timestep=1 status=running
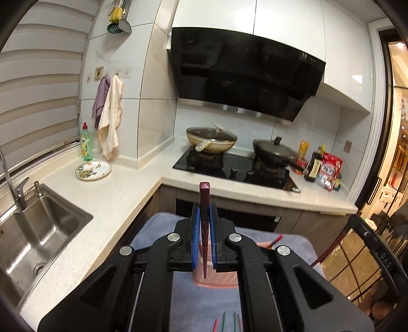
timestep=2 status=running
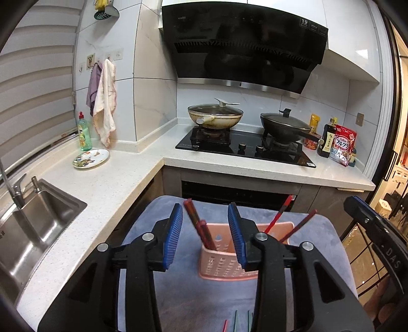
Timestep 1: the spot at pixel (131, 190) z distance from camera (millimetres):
598
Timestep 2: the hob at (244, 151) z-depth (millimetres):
794
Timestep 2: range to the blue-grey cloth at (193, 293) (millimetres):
258
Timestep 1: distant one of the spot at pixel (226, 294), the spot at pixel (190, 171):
spot at pixel (190, 171)
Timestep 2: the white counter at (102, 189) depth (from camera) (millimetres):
454
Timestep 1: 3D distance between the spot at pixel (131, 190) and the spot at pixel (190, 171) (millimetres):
344
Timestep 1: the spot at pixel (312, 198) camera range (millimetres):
760
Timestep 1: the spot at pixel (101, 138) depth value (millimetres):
672
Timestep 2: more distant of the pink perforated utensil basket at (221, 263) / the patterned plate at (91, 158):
patterned plate
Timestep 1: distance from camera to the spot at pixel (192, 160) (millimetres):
948
